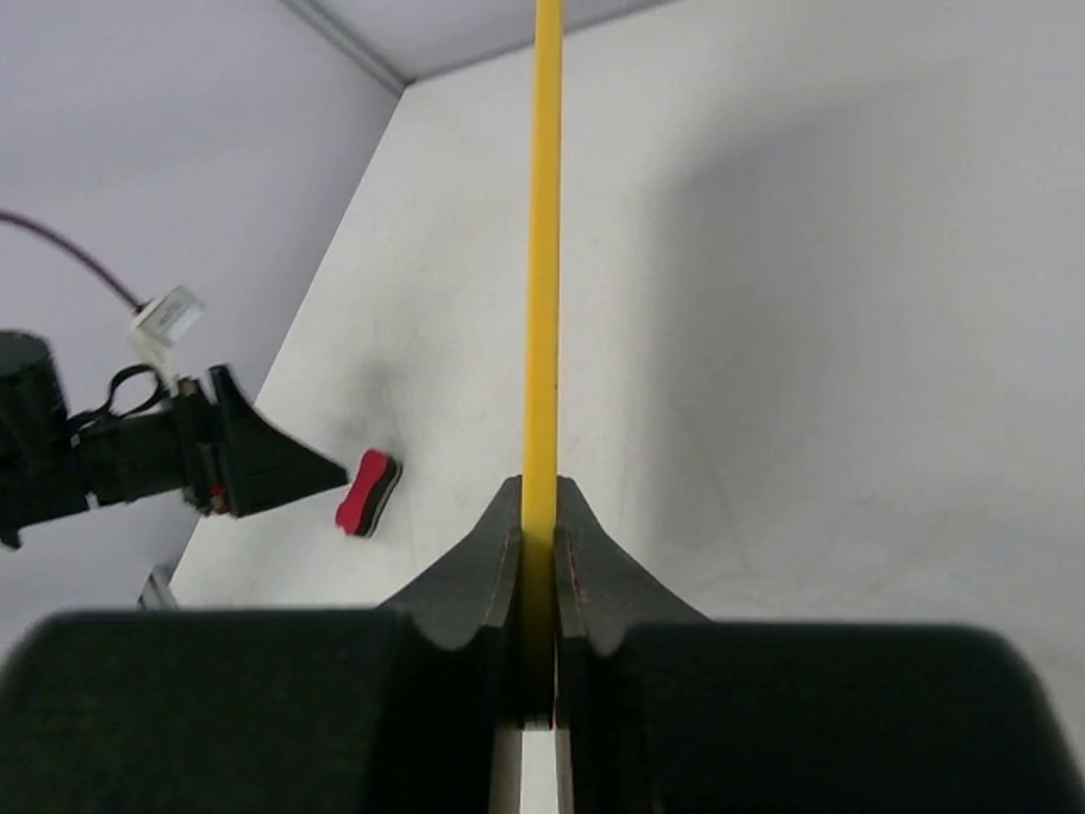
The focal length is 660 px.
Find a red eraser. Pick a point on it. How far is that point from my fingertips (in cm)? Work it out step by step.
Where the fingertips would meet: pixel (538, 494), depth ≈ 14.9 cm
Red eraser: pixel (378, 470), depth ≈ 53.7 cm
Ahead = object depth - fingertip depth = 53.7 - 14.9 = 38.8 cm
Right of the fingertips ≈ -13.3 cm
Down from the fingertips ≈ 2.7 cm
Total distance = √(ahead² + right² + down²) = √(38.8² + (-13.3)² + 2.7²) = 41.1 cm
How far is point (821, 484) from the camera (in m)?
0.31
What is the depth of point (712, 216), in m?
0.42
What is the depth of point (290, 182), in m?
0.85
